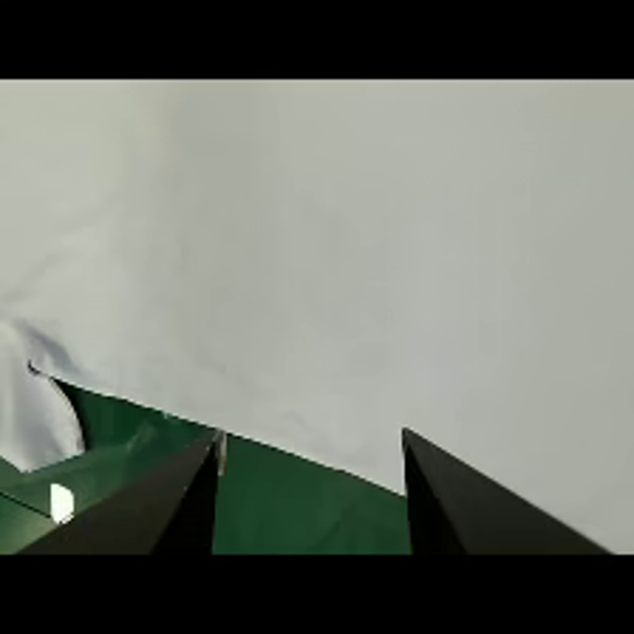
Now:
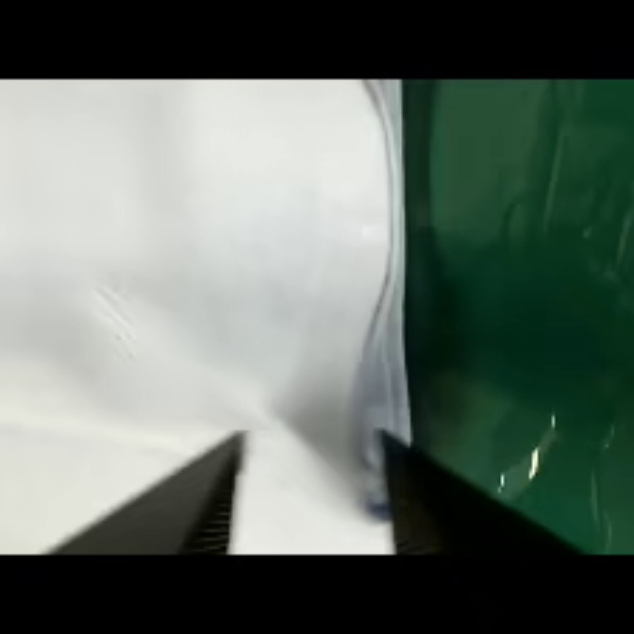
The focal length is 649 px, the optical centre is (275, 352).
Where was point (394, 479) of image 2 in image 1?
on the gripper
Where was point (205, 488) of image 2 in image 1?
on the gripper
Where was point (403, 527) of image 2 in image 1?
on the gripper
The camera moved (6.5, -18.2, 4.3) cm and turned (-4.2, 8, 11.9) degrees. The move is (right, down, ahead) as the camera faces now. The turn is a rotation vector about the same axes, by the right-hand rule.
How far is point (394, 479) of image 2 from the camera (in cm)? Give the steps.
Same point in image 1: it moves with the camera, so can't triangulate
Estimated depth ~ 14.3 cm
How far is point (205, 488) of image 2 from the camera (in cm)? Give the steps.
Same point in image 1: it moves with the camera, so can't triangulate
Estimated depth ~ 13.2 cm
